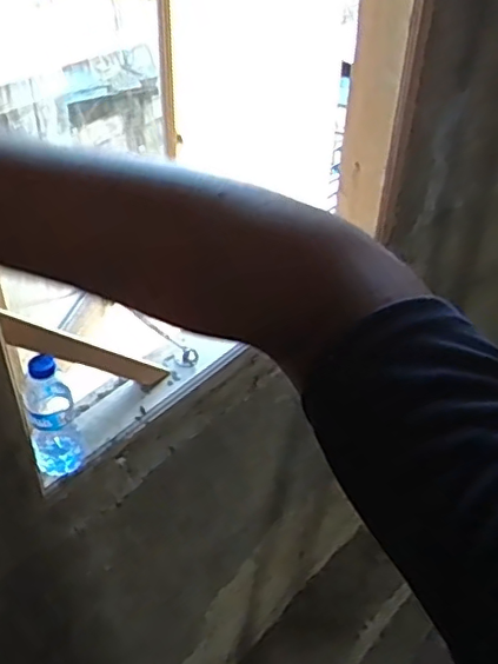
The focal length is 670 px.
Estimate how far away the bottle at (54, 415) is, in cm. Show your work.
Edge pixels: (37, 354), (64, 476)
Actual span ≈ 15.2 cm
Apparent span = √((64 − 37)² + (476 − 354)²) = 125 px
Distance = focal length × actual span ÷ apparent span = 670 × 15.2 ÷ 125 = 81.5 cm
